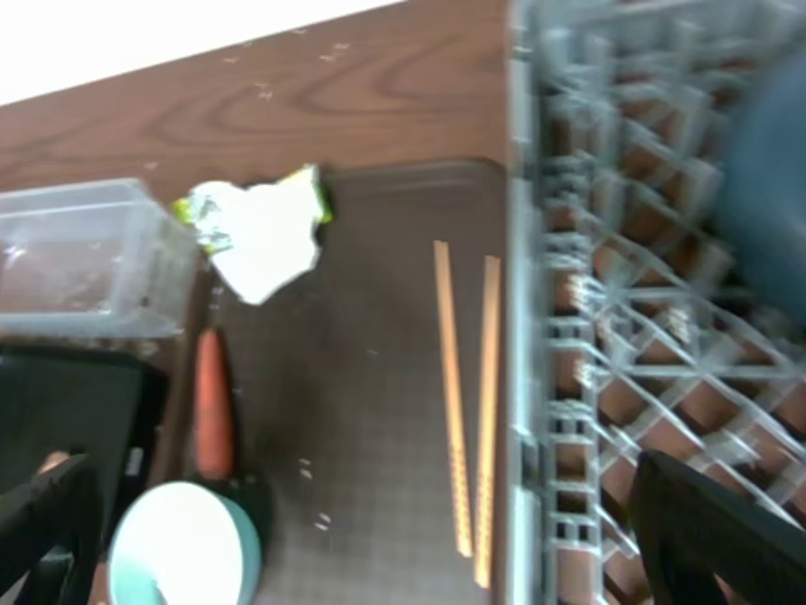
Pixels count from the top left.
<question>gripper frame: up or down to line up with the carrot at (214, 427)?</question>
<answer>Move the gripper down.</answer>
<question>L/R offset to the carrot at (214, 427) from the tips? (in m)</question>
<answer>0.136 meters left, roughly.</answer>
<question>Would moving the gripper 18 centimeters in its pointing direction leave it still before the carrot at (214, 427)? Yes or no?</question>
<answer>yes</answer>
